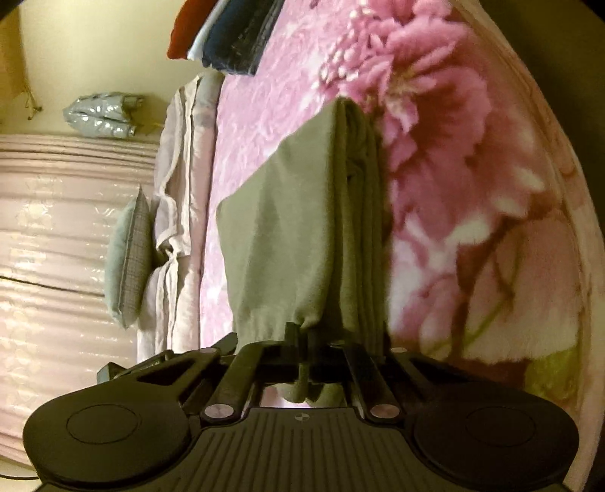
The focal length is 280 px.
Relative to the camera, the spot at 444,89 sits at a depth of 4.8 in.
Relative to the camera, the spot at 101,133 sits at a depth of 61.1 in.
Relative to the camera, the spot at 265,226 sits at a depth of 6.8 in.
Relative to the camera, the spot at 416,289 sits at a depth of 5.4 in.
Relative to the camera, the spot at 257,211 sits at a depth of 7.0 in.
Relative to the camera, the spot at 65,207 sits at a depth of 57.8 in.
